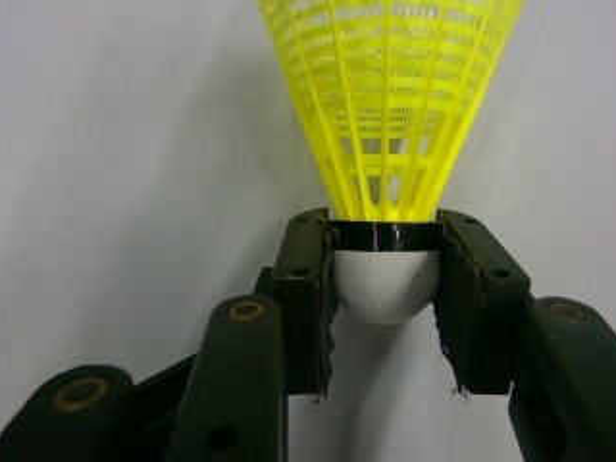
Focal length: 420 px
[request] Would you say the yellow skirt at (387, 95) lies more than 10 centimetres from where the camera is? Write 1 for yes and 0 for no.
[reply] 0
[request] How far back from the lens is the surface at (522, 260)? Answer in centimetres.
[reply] 11.7 centimetres
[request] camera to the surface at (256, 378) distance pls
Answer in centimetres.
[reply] 5.3 centimetres
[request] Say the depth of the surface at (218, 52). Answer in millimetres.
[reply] 129 millimetres
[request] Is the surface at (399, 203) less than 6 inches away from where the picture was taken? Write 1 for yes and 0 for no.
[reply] 1
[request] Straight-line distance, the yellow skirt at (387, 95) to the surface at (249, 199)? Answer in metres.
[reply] 0.062 metres
